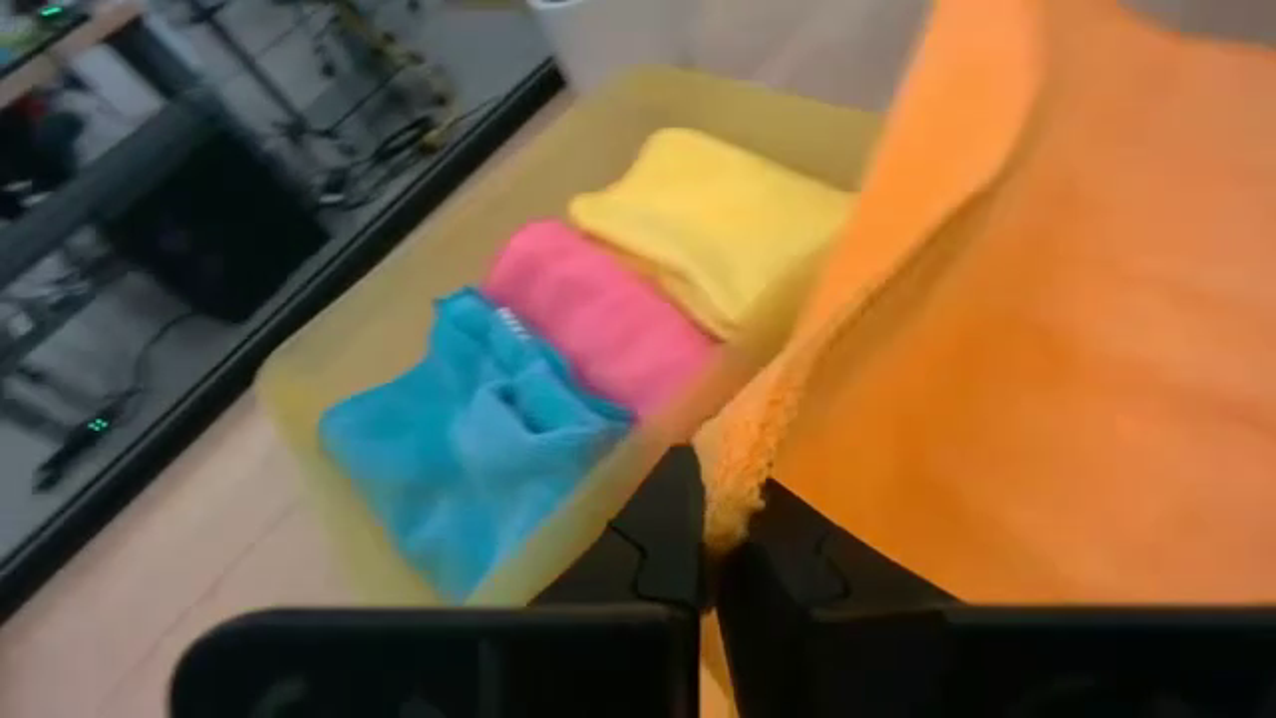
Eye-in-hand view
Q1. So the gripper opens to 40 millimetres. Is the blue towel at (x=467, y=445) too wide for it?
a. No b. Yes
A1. b

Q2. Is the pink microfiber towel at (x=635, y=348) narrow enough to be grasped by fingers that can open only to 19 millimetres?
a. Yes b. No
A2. b

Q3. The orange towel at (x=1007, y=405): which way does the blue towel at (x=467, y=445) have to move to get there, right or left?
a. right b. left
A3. a

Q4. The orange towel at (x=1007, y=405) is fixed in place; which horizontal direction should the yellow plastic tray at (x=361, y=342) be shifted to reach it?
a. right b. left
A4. a

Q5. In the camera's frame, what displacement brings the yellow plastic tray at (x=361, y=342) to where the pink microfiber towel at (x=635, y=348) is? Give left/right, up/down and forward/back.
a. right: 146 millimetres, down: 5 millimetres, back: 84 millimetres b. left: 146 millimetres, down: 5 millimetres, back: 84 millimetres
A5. a

